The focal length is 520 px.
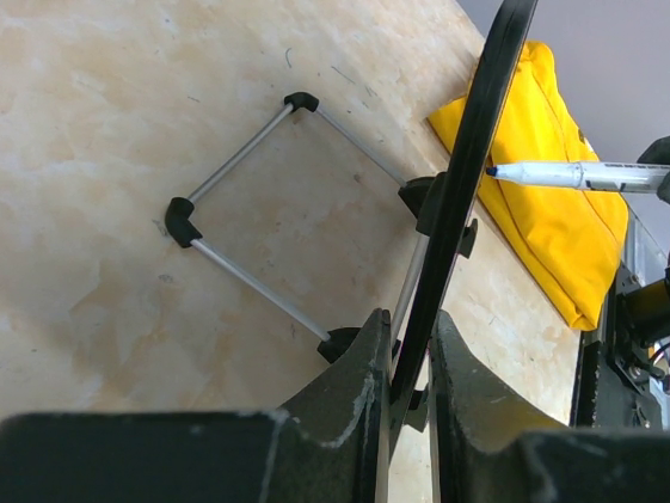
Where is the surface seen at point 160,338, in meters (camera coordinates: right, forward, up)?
(-0.074, 0.233, -0.037)

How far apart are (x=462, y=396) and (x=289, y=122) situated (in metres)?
0.29

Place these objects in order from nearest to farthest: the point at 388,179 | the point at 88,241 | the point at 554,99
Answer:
the point at 88,241, the point at 388,179, the point at 554,99

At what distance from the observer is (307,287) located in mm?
296

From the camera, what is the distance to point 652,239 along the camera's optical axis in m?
0.78

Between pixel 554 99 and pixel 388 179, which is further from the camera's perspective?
pixel 554 99

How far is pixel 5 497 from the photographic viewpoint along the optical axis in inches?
1.35

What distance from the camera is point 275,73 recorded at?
1.193 ft

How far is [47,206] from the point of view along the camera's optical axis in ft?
0.75

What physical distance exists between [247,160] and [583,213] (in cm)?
37.1

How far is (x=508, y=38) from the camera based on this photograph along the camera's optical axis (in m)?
0.09

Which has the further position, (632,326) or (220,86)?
(632,326)

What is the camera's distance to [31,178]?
0.758 feet

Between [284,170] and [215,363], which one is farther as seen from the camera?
[284,170]

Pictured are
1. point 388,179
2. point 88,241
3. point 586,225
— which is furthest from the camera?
point 586,225

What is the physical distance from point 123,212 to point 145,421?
0.23 m

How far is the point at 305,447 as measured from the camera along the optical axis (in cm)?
4.2

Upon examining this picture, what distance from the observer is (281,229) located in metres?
0.30

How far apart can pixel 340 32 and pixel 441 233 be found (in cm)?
39.6

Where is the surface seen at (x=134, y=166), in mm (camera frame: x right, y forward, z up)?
(-95, 262, 41)

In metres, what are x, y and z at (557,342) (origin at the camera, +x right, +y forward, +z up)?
(0.203, 0.447, -0.083)

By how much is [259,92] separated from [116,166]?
12.0cm
